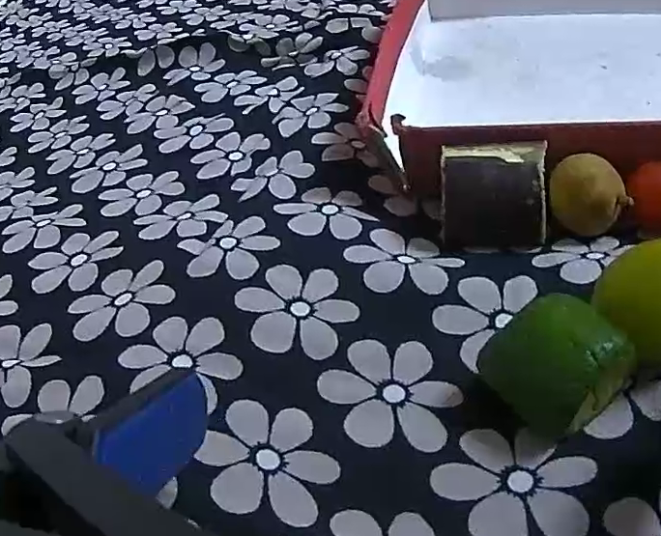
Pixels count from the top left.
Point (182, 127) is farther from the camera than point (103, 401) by 14.8 centimeters.
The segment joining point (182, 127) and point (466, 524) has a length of 24.9 centimeters.
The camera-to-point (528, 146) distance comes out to 23.3 centimeters.
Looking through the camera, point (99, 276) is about 24.4 centimeters away.
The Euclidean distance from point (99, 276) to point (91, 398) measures 6.0 centimeters.
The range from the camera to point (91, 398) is 19.6 centimeters.
